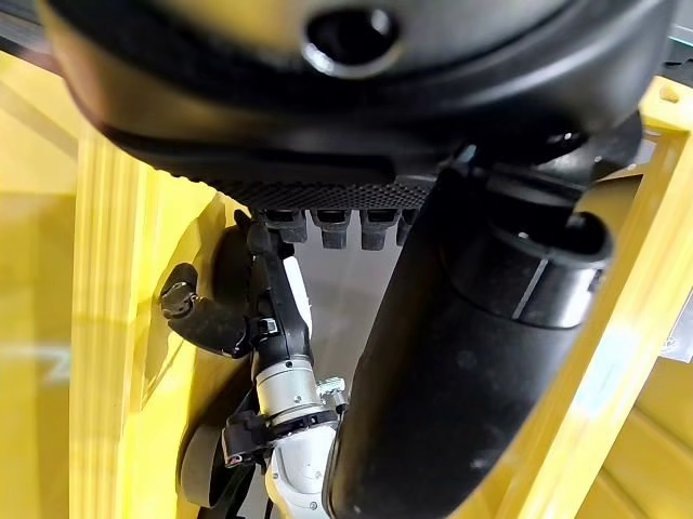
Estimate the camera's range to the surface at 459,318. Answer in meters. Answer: 0.06 m
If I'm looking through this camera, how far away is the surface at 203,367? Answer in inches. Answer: 15 in
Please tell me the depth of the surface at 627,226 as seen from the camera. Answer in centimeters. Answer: 25 cm
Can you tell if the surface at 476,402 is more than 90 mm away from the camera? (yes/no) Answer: No
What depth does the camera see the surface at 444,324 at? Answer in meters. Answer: 0.06 m
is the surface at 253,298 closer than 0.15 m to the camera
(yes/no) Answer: No
